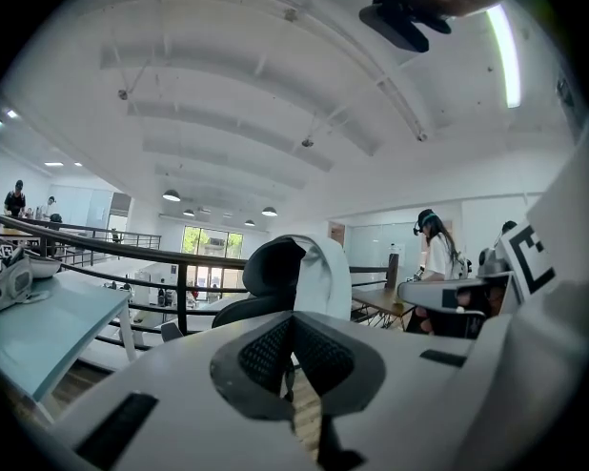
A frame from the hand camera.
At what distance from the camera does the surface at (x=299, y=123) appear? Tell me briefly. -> Depth: 2.8 m.
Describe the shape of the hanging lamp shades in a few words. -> Rounded, like shallow domes
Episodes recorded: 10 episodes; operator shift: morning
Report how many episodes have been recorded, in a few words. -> 10 episodes
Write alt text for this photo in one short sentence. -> A fisheye view from a gripper shows a bright white room with a dark railing, a black chair and people in the background.
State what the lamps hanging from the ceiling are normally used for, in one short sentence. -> They are used to light up the room.
